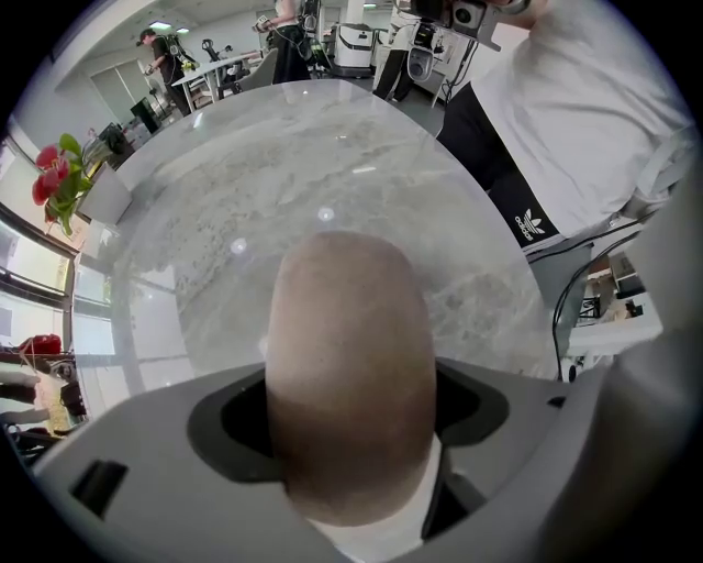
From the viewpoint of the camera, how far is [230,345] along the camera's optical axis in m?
0.104

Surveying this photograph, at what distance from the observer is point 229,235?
12.5cm

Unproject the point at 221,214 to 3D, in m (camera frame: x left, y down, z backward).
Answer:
(0.126, -0.063, -0.129)

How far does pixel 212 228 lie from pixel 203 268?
1.59 inches

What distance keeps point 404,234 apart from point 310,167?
0.394 ft

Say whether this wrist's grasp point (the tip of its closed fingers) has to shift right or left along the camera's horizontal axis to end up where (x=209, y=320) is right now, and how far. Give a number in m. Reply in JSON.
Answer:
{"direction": "left", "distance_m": 0.122}

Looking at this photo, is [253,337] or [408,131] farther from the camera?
[408,131]

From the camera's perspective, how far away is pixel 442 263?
5.45 inches

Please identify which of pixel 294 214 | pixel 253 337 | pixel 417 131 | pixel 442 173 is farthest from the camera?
pixel 417 131

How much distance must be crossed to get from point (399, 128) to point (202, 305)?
32.5 centimetres

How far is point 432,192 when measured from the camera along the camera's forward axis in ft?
0.520

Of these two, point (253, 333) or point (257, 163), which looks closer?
point (253, 333)

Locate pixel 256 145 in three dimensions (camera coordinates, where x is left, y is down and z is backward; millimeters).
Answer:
(122, -172, -159)

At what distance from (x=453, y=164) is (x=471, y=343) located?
0.223m

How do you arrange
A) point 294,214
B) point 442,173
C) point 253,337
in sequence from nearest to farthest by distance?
point 253,337, point 294,214, point 442,173

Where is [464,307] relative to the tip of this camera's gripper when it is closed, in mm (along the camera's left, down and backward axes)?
(-90, -30, -21)

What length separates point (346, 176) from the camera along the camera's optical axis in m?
0.153

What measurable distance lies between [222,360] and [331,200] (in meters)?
0.161

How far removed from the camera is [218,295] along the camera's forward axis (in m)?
0.112

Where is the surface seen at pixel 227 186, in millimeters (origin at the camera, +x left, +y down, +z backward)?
(133, -101, -138)

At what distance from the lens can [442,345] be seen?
0.121 metres

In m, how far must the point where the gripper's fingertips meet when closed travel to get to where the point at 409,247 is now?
0.096

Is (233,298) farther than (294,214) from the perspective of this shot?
No

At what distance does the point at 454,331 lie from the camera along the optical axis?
12.5cm

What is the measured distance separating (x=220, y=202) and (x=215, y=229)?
0.032 m

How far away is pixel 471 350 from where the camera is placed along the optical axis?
0.401ft
